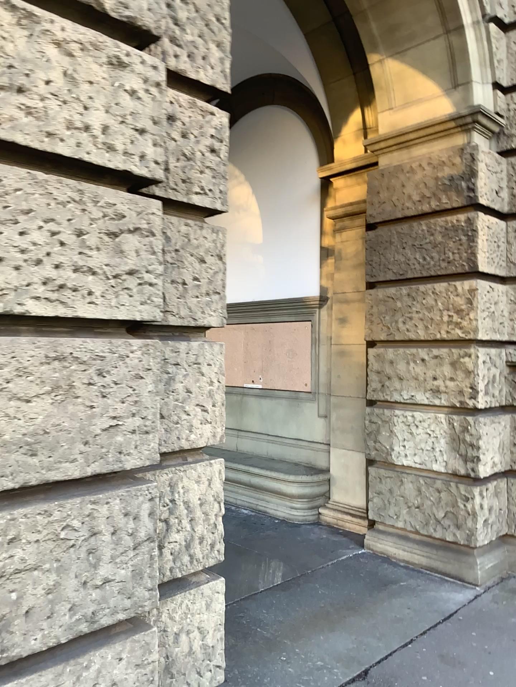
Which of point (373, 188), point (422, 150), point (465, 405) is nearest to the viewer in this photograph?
point (465, 405)

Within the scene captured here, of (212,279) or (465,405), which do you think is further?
(465,405)

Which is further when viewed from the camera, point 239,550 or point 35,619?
point 239,550

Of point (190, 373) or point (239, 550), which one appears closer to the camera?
point (190, 373)

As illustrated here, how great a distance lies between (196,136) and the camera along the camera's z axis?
2400mm

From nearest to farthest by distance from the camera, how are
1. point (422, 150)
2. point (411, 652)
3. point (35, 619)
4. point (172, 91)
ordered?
point (35, 619)
point (172, 91)
point (411, 652)
point (422, 150)

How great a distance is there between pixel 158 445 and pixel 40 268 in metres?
0.76

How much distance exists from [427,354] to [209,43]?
2.94m

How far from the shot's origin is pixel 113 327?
6.82 ft

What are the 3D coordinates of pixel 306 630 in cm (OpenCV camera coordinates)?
(30, 176, 341)

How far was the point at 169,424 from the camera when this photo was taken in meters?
2.16

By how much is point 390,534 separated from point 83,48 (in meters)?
4.19

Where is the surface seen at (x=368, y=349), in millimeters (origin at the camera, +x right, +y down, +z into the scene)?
(966, 112, 4957)

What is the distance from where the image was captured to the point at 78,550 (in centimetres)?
182

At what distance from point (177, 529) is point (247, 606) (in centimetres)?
175

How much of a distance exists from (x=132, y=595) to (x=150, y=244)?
123 centimetres

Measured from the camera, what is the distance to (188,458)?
2434 mm

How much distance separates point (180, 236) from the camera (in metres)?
2.32

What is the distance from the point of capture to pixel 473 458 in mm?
4238

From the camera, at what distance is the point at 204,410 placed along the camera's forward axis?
7.91ft

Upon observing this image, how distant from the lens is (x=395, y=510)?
4.69 m

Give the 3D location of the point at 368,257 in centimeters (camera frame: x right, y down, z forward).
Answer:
(97, -69, 500)

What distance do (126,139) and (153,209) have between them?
0.25 metres
